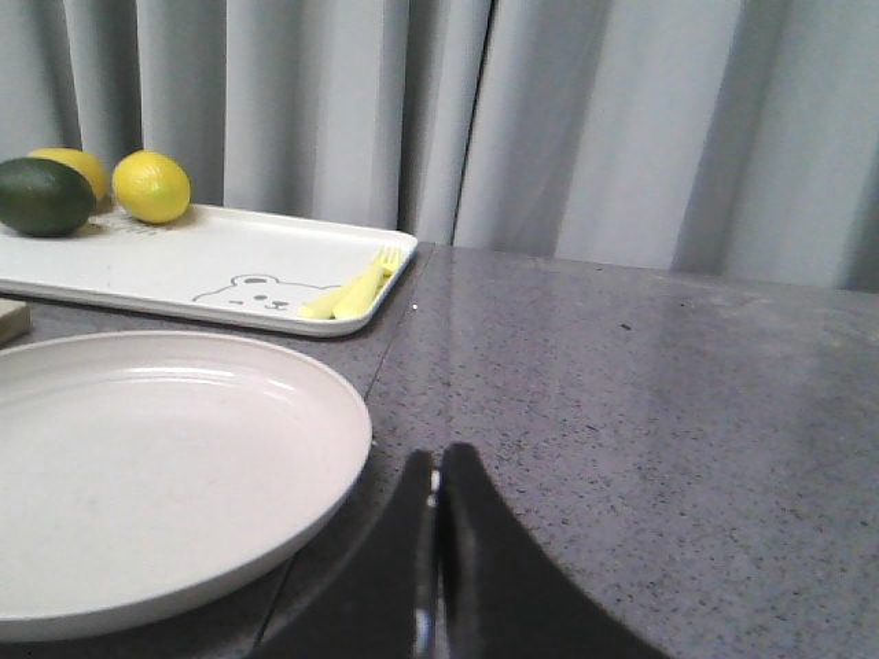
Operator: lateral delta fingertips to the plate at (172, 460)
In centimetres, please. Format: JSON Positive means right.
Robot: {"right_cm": -11.6}
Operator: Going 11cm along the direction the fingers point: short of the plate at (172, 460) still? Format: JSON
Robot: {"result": true}
